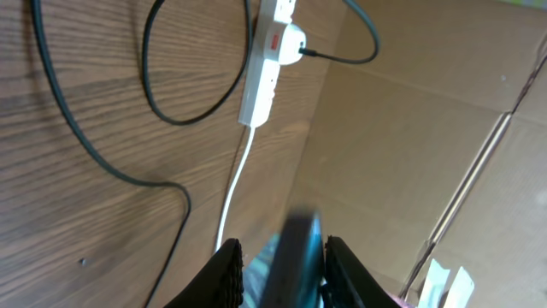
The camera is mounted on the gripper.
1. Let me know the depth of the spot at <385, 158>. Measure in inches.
In camera coordinates, the spot at <385, 158> has a depth of 30.2 in.
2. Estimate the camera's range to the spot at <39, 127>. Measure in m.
The estimated depth of the spot at <39, 127> from the camera is 0.182 m.
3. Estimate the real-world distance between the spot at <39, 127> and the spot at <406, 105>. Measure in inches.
The Euclidean distance from the spot at <39, 127> to the spot at <406, 105> measures 28.9 in.
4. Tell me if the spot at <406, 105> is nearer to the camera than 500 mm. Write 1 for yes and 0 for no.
0
